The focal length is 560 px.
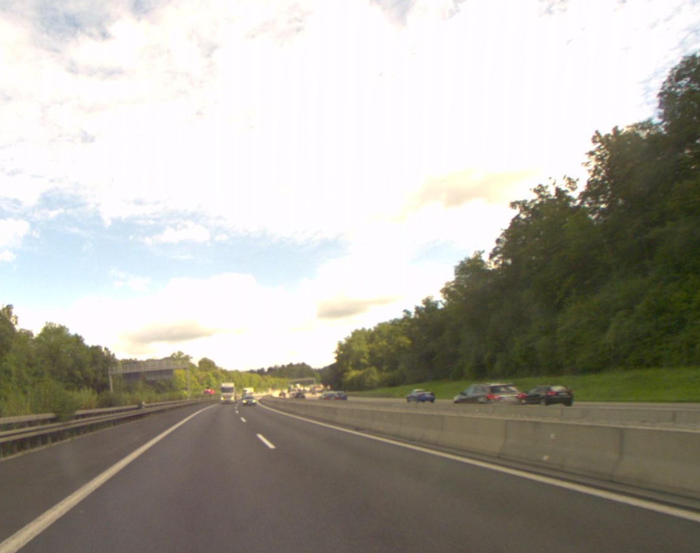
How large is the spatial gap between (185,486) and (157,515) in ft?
8.41

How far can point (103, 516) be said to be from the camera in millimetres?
6854

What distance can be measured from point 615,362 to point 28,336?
72.5 metres

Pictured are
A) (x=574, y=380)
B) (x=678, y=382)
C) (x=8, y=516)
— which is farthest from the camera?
(x=574, y=380)

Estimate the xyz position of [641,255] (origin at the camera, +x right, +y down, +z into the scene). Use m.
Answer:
(34.19, -1.21, 83.93)

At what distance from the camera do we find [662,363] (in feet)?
213

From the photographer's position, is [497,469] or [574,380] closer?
[497,469]

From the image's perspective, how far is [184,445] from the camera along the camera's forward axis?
17.1 metres

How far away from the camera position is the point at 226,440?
1882cm

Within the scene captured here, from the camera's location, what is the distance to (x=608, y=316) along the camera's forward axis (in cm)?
7219

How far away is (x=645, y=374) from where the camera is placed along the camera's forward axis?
182 feet

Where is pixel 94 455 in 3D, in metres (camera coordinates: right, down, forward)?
(-7.47, 5.08, 14.65)

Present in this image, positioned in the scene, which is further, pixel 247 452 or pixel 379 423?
pixel 379 423

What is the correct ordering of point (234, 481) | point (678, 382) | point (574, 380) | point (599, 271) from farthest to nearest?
1. point (599, 271)
2. point (574, 380)
3. point (678, 382)
4. point (234, 481)

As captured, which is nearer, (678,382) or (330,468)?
(330,468)

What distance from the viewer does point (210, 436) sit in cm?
2176

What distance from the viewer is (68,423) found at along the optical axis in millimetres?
21112

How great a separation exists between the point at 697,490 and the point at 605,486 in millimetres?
1630

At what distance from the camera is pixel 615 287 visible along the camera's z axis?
7803cm

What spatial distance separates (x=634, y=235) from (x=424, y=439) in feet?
246

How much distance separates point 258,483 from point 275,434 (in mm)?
12090

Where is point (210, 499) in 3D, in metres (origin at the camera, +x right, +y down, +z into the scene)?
(-2.18, 3.48, 8.23)

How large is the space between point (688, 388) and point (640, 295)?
82.0 feet
